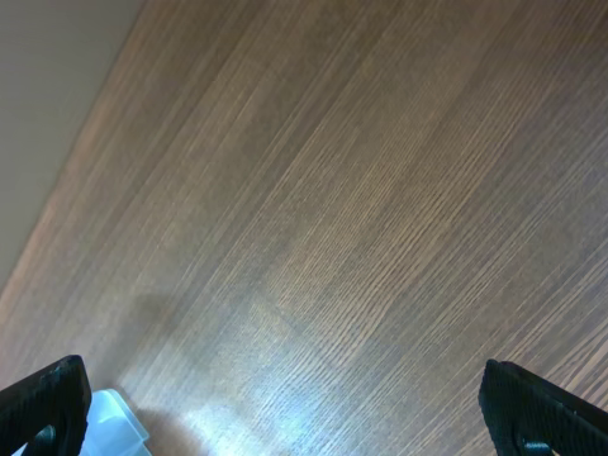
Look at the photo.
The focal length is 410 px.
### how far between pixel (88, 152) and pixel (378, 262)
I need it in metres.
About 0.345 metres

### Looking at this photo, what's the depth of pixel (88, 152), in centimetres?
About 45.4 centimetres

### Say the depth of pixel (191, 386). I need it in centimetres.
About 38.8 centimetres

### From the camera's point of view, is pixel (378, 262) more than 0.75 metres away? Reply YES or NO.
NO

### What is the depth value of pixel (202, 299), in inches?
About 15.3 inches

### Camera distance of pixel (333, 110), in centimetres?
About 34.8 centimetres

